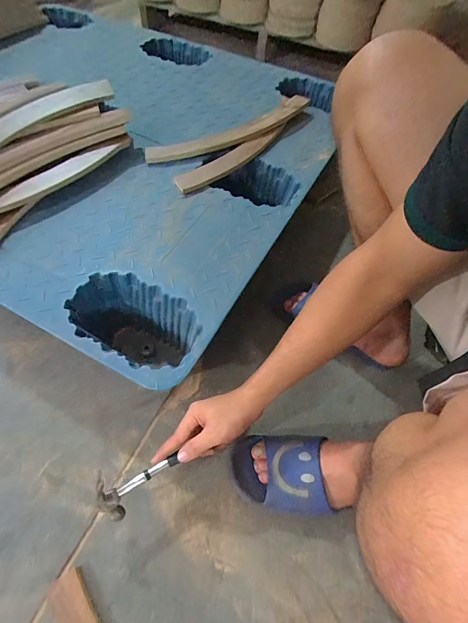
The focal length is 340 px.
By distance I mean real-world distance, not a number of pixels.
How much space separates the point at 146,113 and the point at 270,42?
62.8 centimetres

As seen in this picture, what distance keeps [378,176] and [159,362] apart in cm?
48.0

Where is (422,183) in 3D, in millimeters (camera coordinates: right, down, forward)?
(177, -121, 316)

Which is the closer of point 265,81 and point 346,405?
point 346,405

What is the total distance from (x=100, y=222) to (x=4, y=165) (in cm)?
21.8

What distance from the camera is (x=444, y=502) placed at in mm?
141

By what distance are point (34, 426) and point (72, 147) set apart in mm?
560

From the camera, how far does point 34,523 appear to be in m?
0.521

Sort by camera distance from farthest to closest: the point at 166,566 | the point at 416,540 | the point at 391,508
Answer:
the point at 166,566 > the point at 391,508 > the point at 416,540

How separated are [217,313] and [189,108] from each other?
1.981 ft

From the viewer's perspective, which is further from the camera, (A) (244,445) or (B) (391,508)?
(A) (244,445)

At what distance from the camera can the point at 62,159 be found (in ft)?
2.291

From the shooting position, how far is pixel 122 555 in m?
0.500

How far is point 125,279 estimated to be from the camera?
604 mm

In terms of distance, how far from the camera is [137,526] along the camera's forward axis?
1.715ft

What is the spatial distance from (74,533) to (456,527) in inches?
22.36

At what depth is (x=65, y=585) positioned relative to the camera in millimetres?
478

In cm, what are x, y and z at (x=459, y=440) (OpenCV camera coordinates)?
(10.9, 6.3, 16.3)

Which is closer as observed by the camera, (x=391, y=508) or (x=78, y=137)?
(x=391, y=508)

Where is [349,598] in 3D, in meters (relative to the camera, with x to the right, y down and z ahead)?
(0.168, 0.417, 0.487)

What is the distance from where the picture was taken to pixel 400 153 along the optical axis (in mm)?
390

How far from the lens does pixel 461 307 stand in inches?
16.86

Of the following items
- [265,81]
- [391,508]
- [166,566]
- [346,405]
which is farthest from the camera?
[265,81]
